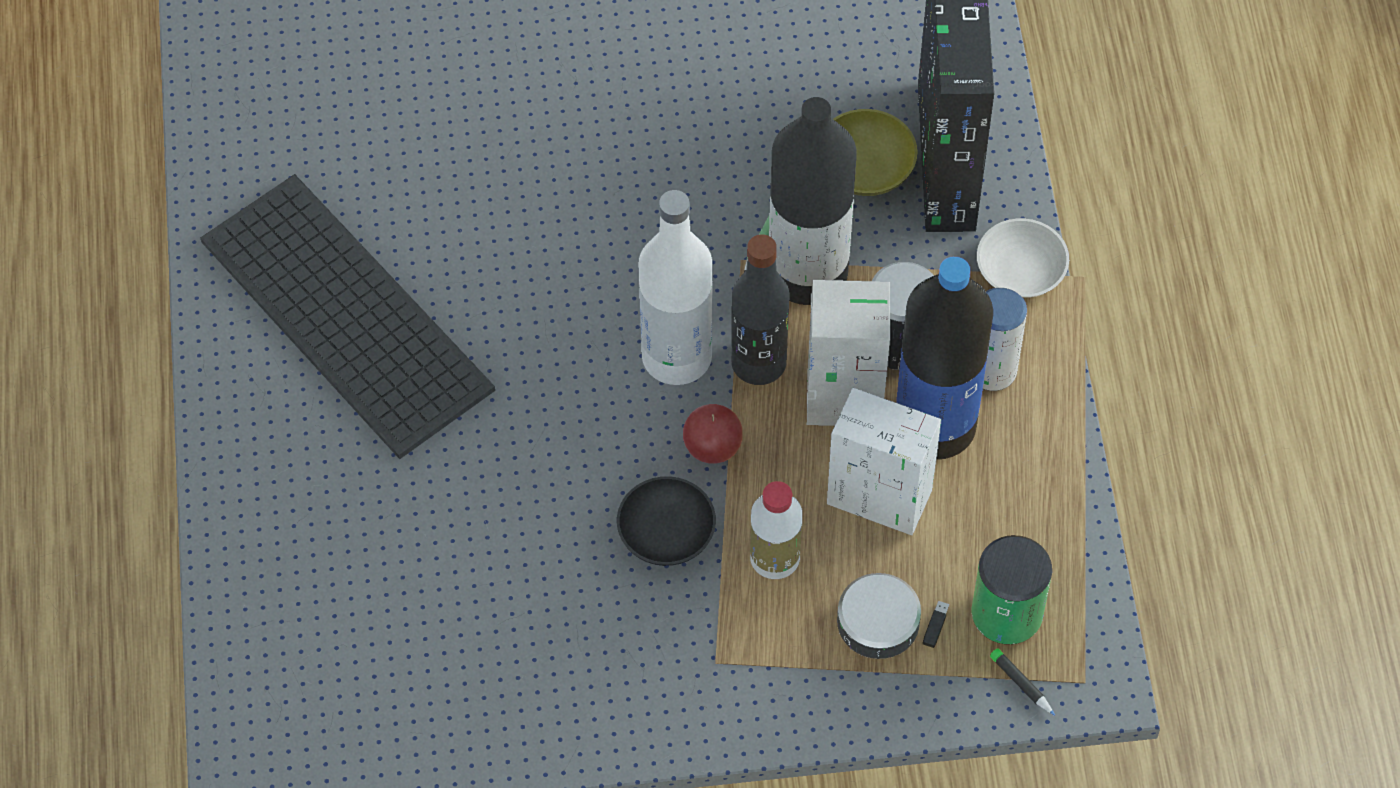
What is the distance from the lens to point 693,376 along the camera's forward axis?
346.8 centimetres

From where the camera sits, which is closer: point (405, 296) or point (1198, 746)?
point (405, 296)

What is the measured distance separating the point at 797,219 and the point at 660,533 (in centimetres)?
35.9

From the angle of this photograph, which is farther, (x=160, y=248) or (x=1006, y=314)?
(x=160, y=248)

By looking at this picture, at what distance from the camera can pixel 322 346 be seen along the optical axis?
3480 millimetres

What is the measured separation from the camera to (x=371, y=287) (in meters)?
3.520

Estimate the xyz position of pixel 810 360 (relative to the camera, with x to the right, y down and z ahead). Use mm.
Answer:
(114, -35, 3329)

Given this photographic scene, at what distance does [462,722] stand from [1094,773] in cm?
118.7

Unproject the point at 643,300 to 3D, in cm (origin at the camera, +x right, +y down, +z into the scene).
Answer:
(-5.9, -9.7, 336.2)

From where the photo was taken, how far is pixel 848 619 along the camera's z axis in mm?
3295

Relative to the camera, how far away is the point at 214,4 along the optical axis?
3.727 meters

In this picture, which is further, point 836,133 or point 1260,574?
point 1260,574

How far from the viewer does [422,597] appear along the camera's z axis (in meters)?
3.350

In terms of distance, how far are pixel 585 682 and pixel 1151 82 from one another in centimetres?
178.6

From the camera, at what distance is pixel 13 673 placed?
4258 millimetres

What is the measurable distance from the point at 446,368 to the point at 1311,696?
1.387 metres

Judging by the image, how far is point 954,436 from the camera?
3.389 metres
